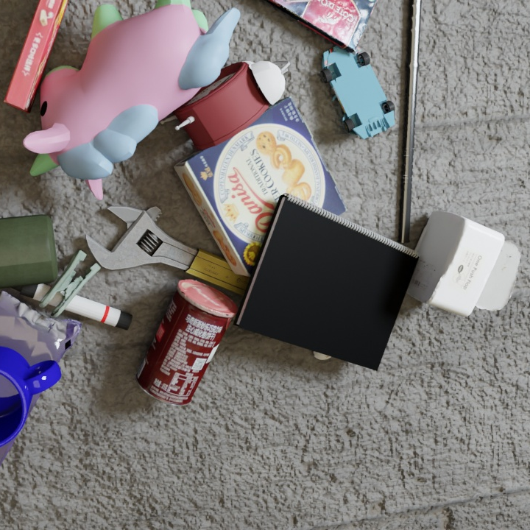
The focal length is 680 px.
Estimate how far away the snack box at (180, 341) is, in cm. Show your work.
Edges: (212, 286), (160, 399)
Physical span across the view ≈ 13.6 cm
Span in pixels = sqrt((212 - 160)^2 + (399 - 286)^2) = 124 px
Depth = focal length * physical span / span in pixels = 680 * 13.6 / 124 = 74.6 cm
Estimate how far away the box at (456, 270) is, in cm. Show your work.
Edges: (414, 249), (513, 284)
Physical span across the view ≈ 12.4 cm
Span in pixels = sqrt((513 - 414)^2 + (284 - 249)^2) = 105 px
Depth = focal length * physical span / span in pixels = 680 * 12.4 / 105 = 80.3 cm
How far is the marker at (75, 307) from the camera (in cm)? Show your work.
Edges: (23, 286), (130, 323)
Physical span across the view ≈ 12.3 cm
Span in pixels = sqrt((130 - 23)^2 + (323 - 286)^2) = 113 px
Depth = focal length * physical span / span in pixels = 680 * 12.3 / 113 = 74.0 cm
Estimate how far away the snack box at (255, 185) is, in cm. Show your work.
Edges: (204, 223), (319, 153)
Physical span across the view ≈ 14.7 cm
Span in pixels = sqrt((319 - 204)^2 + (223 - 153)^2) = 135 px
Depth = focal length * physical span / span in pixels = 680 * 14.7 / 135 = 74.0 cm
